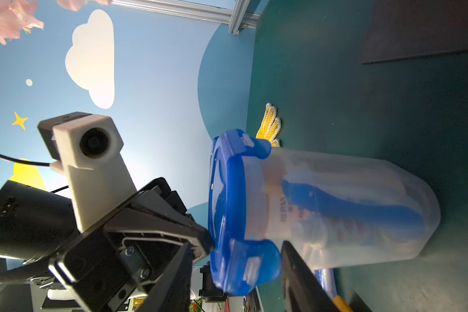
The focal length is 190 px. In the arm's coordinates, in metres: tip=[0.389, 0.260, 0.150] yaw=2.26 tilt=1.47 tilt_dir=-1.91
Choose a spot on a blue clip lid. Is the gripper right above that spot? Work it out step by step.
Blue clip lid: at (245, 262)
Spot straight below the gripper: (264, 256)
Gap right in the image ≈ -0.005 m
Gap up in the image ≈ -0.003 m
Image right, in the arm's axes = (cos(yaw), sin(yaw)) = (cos(2.26), sin(2.26)) = (-0.636, 0.772)
Image up, in the arm's axes = (-sin(yaw), cos(yaw)) = (-0.772, -0.636)
Move = gap right × image right + gap up × image up = -0.005 × (-0.636, 0.772) + (-0.003) × (-0.772, -0.636) = (0.005, -0.002) m
New position = tip + move = (0.389, 0.260) + (0.005, -0.002) = (0.394, 0.258) m
Length of the move = √(0.005² + (-0.002)²) = 0.005 m
Lined up (within 0.02 m)? 0.005 < 0.02, so yes
